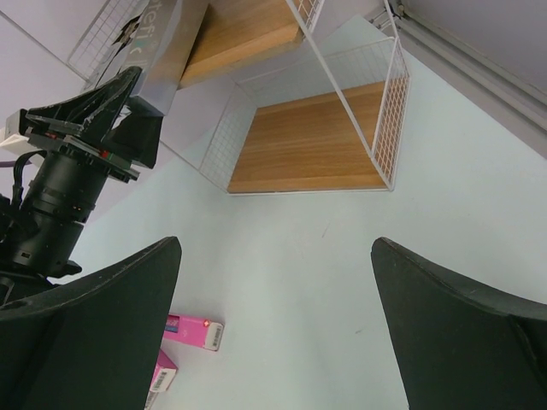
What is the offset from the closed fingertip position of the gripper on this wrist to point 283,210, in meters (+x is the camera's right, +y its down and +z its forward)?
(0.011, -0.011, 0.368)

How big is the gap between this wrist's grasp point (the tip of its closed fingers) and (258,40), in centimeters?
20.9

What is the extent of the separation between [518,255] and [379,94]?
29.4 centimetres

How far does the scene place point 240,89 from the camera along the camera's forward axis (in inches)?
24.77

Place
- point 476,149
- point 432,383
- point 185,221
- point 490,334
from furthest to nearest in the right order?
point 185,221
point 476,149
point 432,383
point 490,334

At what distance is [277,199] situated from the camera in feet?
1.756

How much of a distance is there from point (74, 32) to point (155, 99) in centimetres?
36.6

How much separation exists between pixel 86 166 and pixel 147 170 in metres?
0.505

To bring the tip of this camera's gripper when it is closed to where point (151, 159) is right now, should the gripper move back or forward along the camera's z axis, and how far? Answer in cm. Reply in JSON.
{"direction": "forward", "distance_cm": 19.7}

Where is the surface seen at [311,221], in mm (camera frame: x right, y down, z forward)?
(49, 21, 479)

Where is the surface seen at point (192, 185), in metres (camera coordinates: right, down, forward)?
(-0.172, -0.043, 0.682)

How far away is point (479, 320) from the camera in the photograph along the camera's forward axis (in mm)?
71

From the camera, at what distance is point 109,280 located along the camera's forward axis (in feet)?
0.309

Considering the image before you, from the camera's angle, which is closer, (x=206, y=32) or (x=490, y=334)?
(x=490, y=334)

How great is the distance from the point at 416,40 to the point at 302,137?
241 millimetres

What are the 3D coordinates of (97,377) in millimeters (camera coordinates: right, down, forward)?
(-45, 43, 84)

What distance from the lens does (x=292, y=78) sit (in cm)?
63.2

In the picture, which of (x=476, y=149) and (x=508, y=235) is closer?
(x=508, y=235)

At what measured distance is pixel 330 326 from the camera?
396 millimetres

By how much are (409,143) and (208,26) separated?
29.3 centimetres

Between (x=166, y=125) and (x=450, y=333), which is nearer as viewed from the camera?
(x=450, y=333)

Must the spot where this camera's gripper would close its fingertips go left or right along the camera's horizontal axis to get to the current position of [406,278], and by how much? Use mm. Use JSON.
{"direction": "right", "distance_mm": 44}

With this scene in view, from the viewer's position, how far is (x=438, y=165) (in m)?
0.416

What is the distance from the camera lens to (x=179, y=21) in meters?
0.328

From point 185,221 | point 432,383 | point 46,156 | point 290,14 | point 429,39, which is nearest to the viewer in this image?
point 432,383

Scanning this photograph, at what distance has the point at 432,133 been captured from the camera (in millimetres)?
439

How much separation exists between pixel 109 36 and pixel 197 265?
359mm
